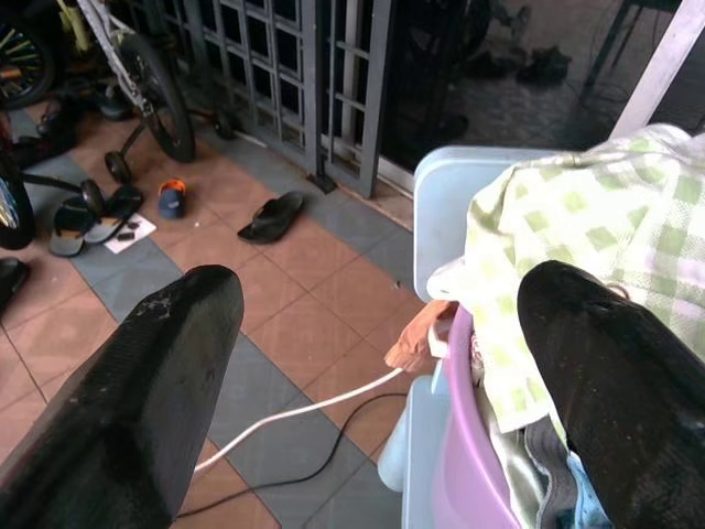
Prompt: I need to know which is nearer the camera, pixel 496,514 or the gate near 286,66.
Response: Pixel 496,514

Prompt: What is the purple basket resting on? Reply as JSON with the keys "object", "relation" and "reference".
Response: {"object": "purple basket", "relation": "on", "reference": "light blue plastic chair"}

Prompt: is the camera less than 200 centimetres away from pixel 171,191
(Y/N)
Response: Y

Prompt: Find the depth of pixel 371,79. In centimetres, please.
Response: 106.7 centimetres

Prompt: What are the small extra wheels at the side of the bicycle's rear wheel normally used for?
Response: They keep the bicycle balanced while a child is learning to ride.

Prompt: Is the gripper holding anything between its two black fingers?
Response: No, the gripper is open and is not holding anything between its fingers.

